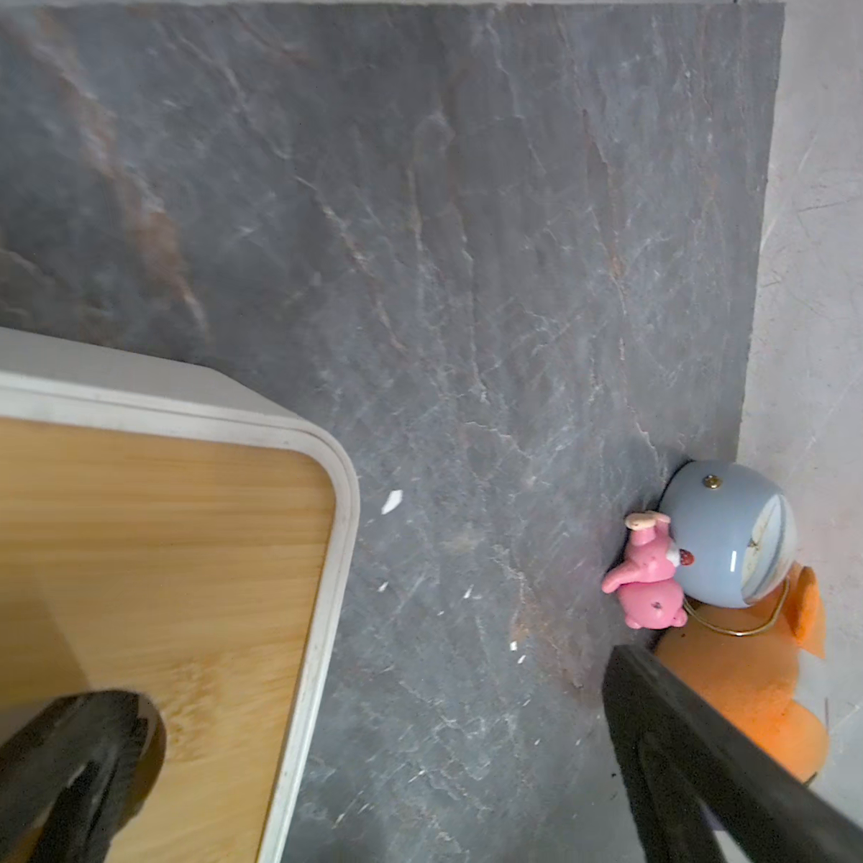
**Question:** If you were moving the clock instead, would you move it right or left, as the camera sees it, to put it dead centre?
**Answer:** left

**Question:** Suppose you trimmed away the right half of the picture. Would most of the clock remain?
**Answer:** no

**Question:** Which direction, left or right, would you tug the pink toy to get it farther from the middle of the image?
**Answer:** right

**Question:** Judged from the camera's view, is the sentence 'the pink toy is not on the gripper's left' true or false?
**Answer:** true

